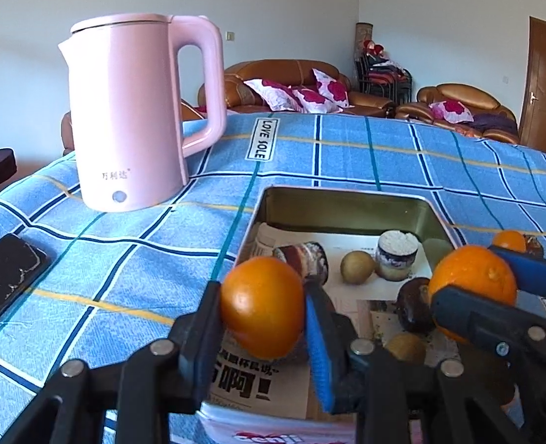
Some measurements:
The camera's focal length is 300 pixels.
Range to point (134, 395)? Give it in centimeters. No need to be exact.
That's 6 centimeters.
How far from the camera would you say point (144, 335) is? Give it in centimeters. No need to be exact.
It's roughly 17 centimeters from the lens.
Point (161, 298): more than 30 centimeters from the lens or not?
No.
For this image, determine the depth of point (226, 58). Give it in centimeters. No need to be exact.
It's about 245 centimeters away.
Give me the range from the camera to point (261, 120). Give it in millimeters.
446 millimeters.
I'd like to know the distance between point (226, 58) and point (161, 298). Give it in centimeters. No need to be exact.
Around 276 centimeters, point to point.
